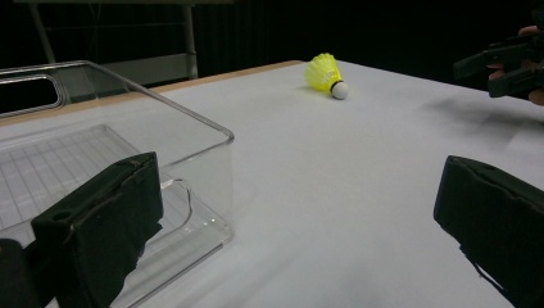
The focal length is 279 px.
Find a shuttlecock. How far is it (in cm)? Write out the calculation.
Position in the image: (326, 73)
Opposite edges: (315, 57), (332, 97)
Span in the image = √((332 - 315)² + (97 - 57)²) = 43 px
True span ≈ 7.7 cm
Depth = focal length × true span / span in the image = 279 × 7.7 / 43 = 50.0 cm
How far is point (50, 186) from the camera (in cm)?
23.1
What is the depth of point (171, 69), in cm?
131.7
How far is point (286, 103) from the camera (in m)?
0.429
